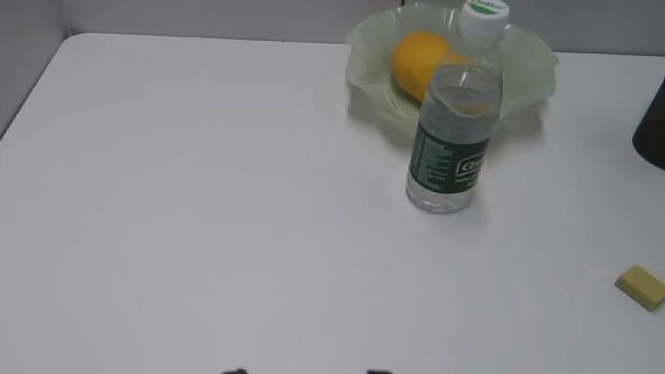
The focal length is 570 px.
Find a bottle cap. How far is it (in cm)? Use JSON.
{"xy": [482, 22], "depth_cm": 38.6}
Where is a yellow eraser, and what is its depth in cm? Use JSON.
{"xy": [635, 282], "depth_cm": 43.9}
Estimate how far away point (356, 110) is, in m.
0.605
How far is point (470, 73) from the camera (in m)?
0.419
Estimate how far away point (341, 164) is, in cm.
54.6
